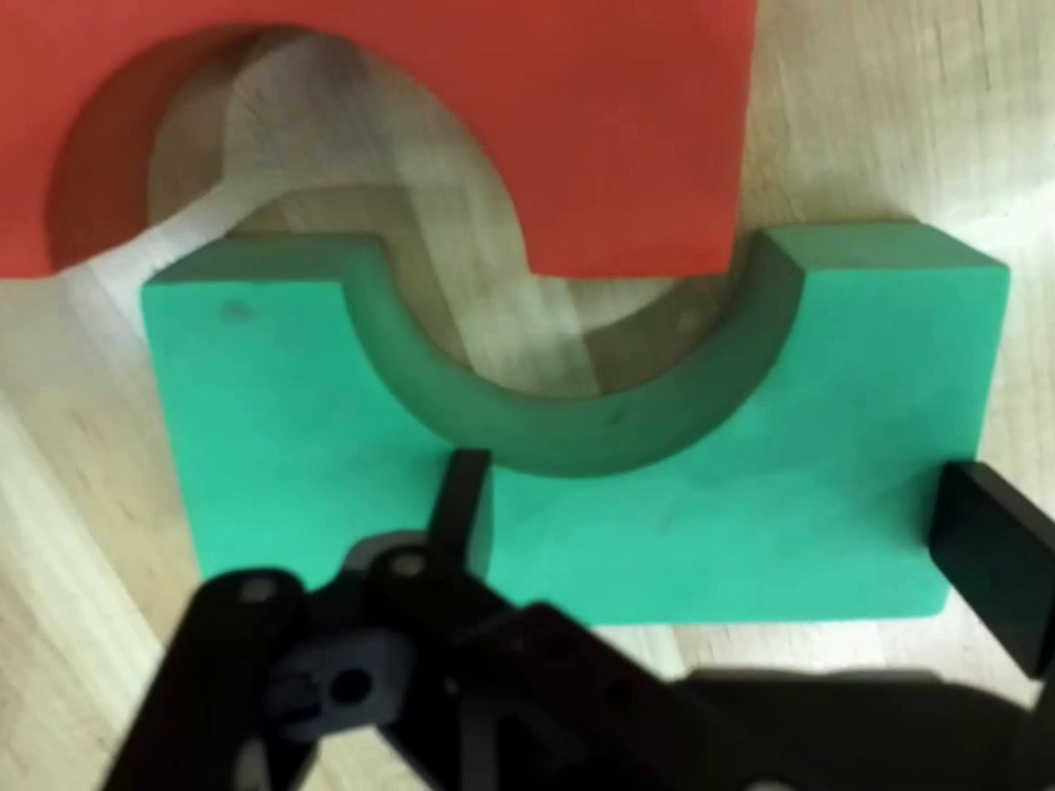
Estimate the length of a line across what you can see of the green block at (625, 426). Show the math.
Physical span ≈ 15.3 cm
Endpoints: (171, 436), (982, 419)
Span in the image = √((982 − 171)² + (436 − 419)²) = 811 px
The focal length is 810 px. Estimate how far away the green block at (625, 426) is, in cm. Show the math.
Distance = focal length × physical span ÷ span in the image = 810 × 15.3 ÷ 811 = 15.3 cm
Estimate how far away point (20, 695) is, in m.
0.223
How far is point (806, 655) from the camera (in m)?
0.218
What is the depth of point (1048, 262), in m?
0.175
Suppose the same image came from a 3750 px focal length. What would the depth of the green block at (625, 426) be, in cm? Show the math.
Distance = focal length × physical span ÷ span in the image = 3750 × 15.3 ÷ 811 = 70.7 cm
